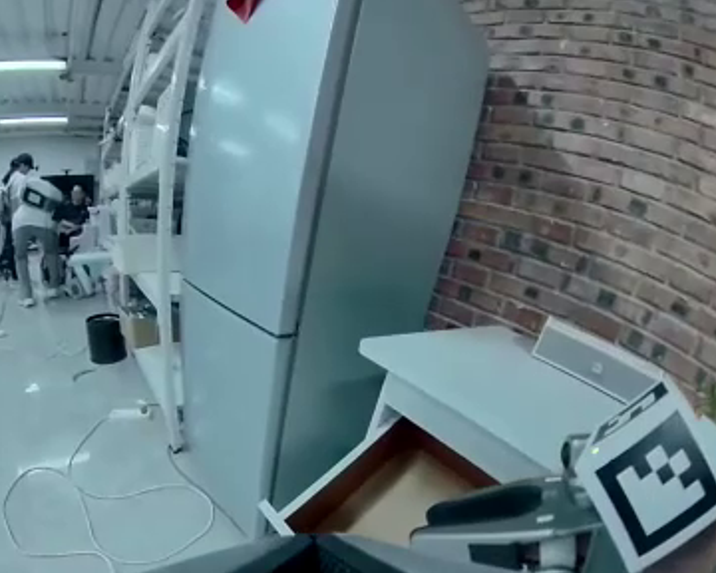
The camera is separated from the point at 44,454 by 61 cm.
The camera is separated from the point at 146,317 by 127 cm.
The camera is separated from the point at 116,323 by 138 cm.
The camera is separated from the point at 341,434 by 75 cm.
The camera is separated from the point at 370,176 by 57 cm.
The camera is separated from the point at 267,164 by 50 cm.
